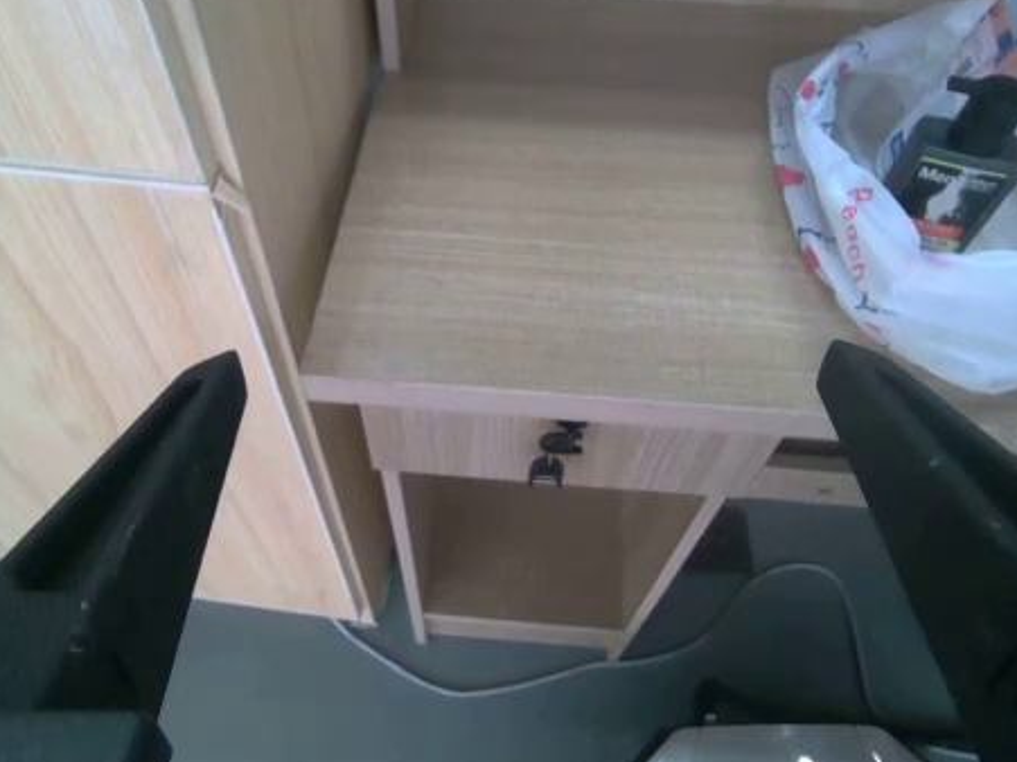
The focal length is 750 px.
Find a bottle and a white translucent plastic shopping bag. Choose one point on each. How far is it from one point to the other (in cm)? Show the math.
Bottle: at (952, 176), depth ≈ 45.2 cm
White translucent plastic shopping bag: at (988, 312), depth ≈ 41.5 cm
Difference in the image plane ≈ 8.7 cm
Depth difference = 45.2 − 41.5 = 3.7 cm
Straight-line distance = √(difference in the image plane² + depth difference²) = √(8.7² + 3.7²) = 9.5 cm
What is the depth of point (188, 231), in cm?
42.2
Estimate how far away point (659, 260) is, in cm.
52.0
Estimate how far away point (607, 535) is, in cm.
103.6
